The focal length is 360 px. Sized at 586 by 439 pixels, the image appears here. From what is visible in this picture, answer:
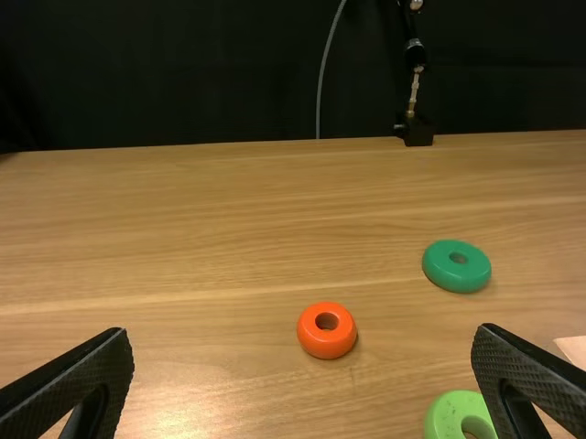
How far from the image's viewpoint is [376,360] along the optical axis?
0.25 metres

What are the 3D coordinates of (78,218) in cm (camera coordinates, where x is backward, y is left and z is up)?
(-40.4, 24.8, 0.0)

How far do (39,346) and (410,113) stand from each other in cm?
58.3

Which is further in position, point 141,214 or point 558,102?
point 558,102

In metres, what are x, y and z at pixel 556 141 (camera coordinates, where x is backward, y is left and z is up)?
(-0.613, -0.449, 0.132)

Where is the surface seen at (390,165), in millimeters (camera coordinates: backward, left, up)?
(-523, -137, 76)

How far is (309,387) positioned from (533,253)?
267 millimetres

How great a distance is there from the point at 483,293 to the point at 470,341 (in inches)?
2.36

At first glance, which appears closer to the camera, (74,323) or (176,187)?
(74,323)

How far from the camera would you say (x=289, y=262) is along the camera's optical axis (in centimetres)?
34.4

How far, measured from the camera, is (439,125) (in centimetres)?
73.9

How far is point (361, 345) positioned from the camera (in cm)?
26.5

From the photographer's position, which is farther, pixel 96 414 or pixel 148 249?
pixel 148 249

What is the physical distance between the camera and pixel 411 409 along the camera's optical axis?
22.4 cm

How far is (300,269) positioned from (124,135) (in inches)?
20.16

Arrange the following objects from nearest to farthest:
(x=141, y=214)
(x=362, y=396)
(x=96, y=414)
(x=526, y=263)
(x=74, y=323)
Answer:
1. (x=96, y=414)
2. (x=362, y=396)
3. (x=74, y=323)
4. (x=526, y=263)
5. (x=141, y=214)

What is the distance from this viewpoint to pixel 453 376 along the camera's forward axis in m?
0.24

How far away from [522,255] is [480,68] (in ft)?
1.59

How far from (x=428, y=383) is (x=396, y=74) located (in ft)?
1.89

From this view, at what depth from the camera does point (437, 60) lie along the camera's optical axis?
0.67 metres

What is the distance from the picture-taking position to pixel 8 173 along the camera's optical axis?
49.8 centimetres

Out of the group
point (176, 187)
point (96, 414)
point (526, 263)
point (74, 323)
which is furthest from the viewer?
point (176, 187)

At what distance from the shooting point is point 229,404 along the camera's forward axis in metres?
0.23
